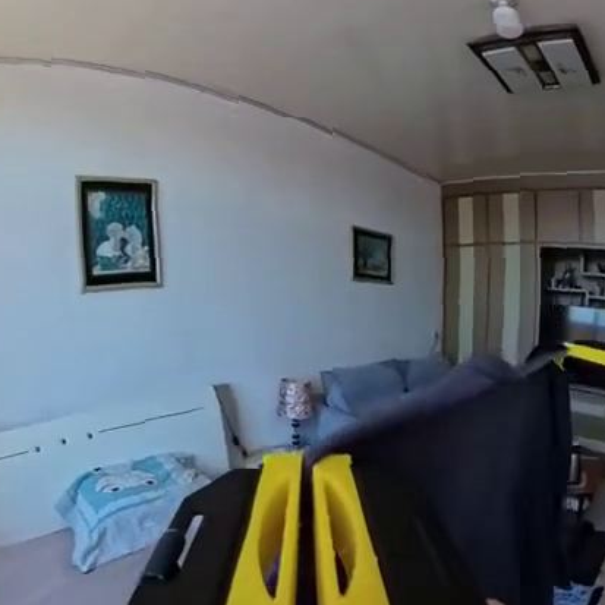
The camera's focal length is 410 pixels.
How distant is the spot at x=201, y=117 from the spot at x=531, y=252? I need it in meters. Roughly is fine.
approximately 3.10 m
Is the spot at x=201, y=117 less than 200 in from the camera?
yes
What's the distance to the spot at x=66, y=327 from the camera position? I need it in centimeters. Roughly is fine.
approximately 193 cm
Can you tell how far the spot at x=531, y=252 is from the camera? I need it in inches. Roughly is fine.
approximately 149 in
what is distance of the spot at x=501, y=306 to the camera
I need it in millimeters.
approximately 3935 mm
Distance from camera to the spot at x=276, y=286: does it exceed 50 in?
yes
